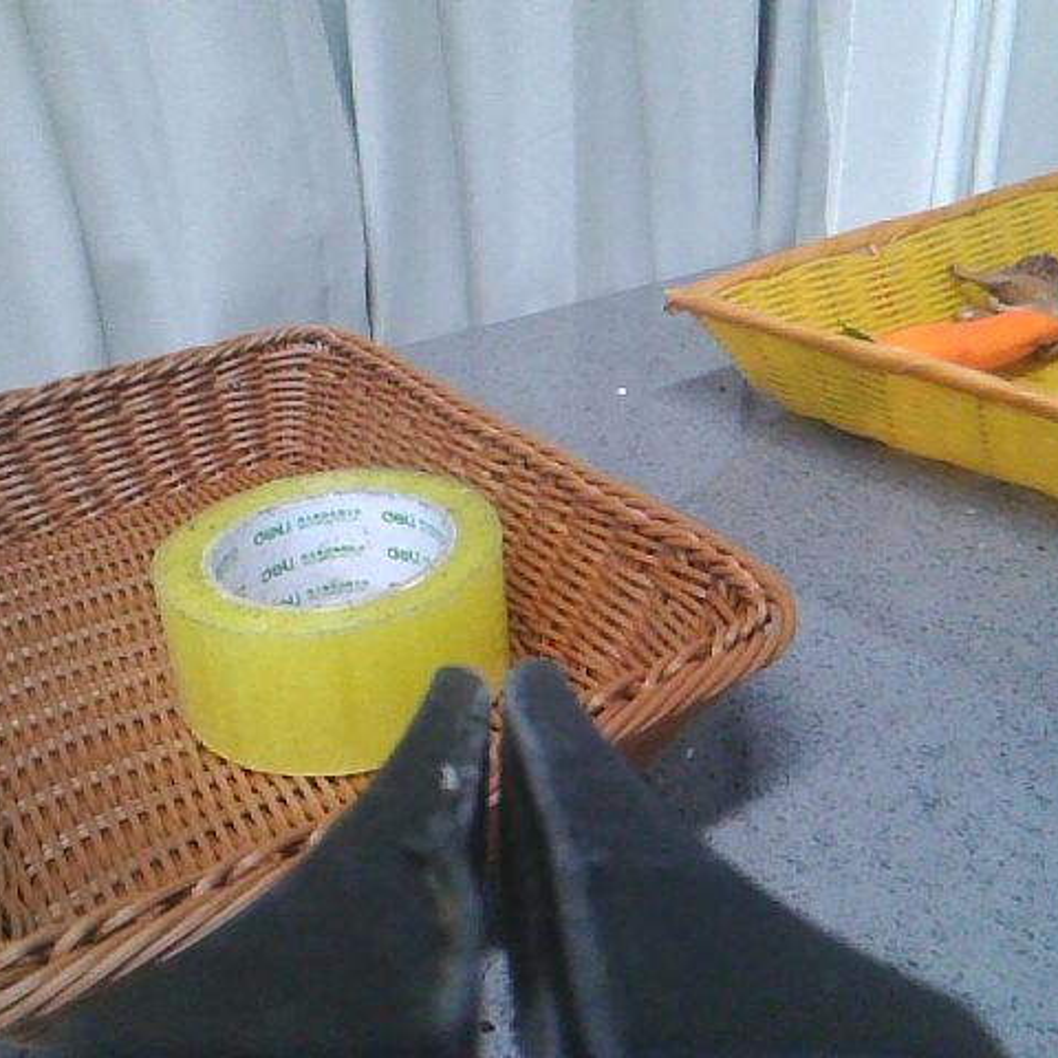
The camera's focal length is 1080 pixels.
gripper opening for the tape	10 centimetres
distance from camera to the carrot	54 centimetres
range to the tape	30 centimetres
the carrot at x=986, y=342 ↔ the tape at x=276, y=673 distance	40 centimetres
